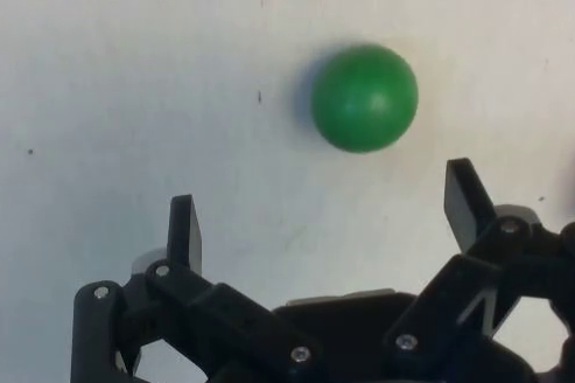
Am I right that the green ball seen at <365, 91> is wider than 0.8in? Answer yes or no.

Yes.

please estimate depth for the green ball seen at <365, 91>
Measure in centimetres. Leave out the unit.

28.3

